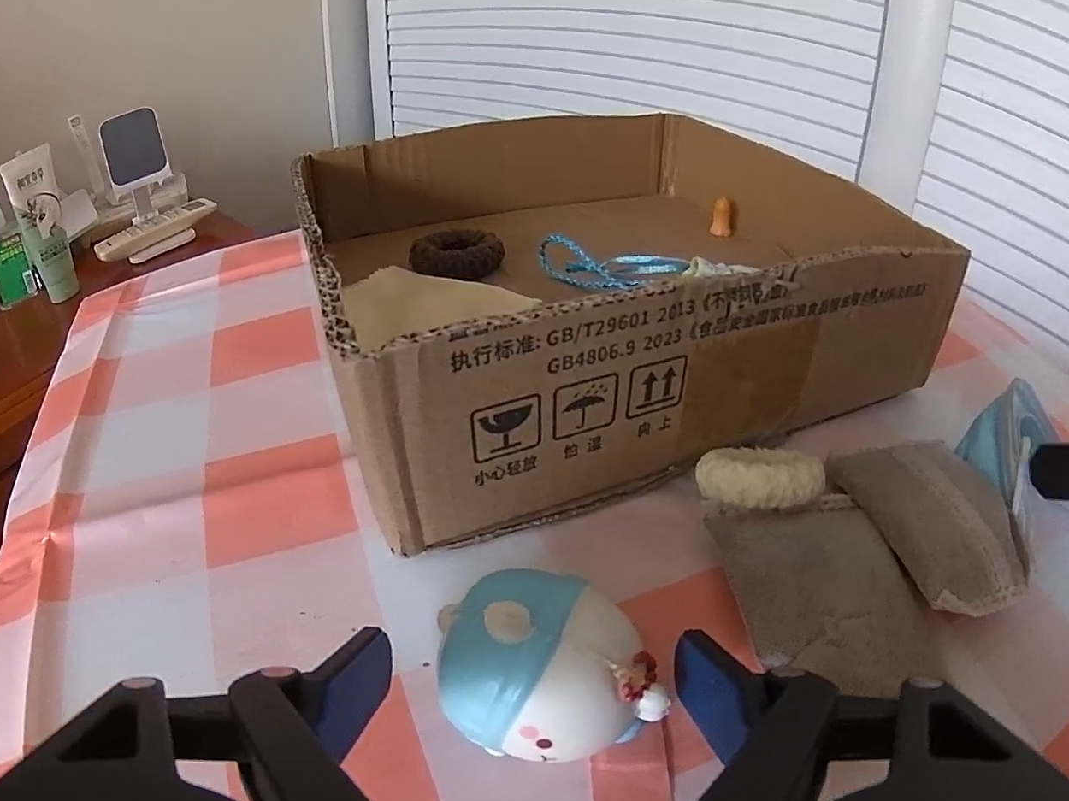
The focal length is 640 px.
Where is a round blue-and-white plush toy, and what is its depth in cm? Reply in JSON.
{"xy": [544, 673], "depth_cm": 12.4}
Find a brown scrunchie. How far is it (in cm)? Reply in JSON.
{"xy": [463, 252], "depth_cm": 28.7}
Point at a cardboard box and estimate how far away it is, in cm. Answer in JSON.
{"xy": [501, 422], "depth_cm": 16.8}
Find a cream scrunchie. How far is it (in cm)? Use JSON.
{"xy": [735, 476], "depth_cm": 18.6}
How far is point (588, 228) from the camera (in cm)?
35.4
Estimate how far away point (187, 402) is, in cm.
25.1
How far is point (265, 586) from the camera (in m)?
0.185
